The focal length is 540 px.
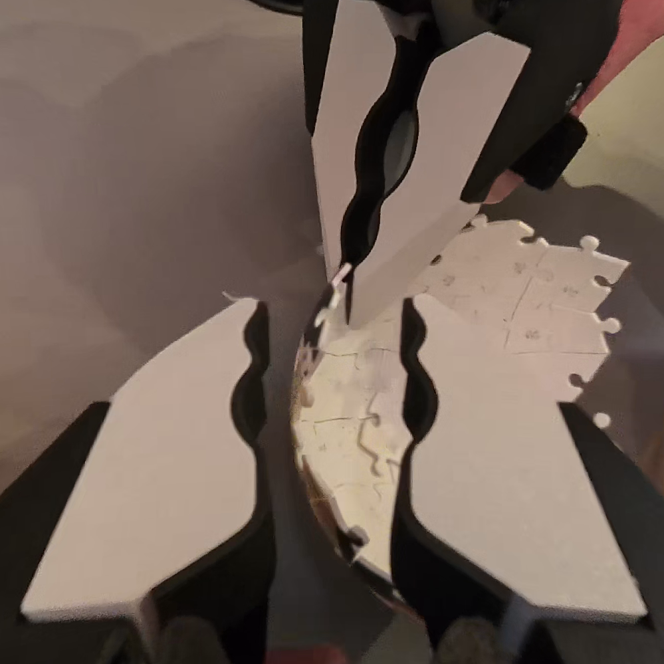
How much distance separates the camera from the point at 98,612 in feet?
0.199

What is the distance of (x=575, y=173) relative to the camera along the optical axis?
29.5 cm

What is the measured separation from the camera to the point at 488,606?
0.063 m

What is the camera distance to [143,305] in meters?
0.188

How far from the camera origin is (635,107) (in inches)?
12.83

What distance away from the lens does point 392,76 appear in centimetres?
15.7

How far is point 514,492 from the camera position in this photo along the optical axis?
0.075m

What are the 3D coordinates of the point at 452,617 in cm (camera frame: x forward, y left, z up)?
(6.9, -1.6, -3.7)

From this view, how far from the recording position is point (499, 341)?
0.678 feet

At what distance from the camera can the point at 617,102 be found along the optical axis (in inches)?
12.59
